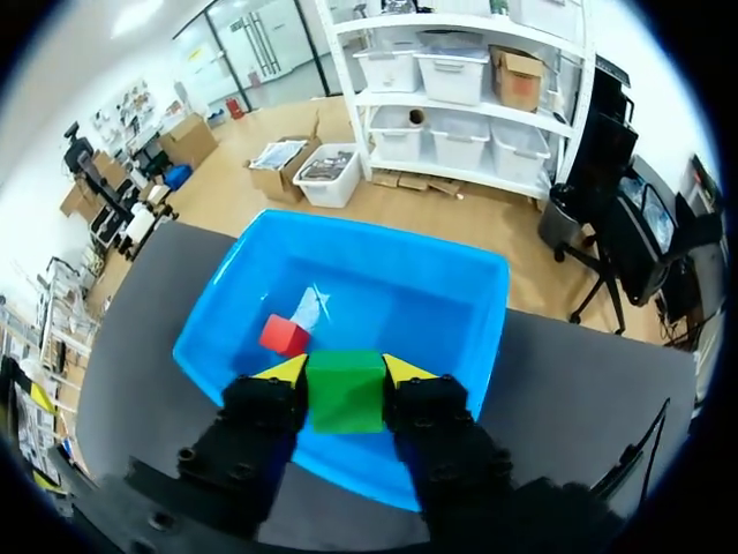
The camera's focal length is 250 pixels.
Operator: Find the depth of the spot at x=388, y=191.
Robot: 1.4 m, roughly.
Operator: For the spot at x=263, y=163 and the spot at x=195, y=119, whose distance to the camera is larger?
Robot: It would be the spot at x=195, y=119.
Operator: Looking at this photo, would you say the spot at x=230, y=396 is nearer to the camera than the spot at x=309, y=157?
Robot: Yes.
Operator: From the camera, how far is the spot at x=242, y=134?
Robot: Estimated at 2.5 m.
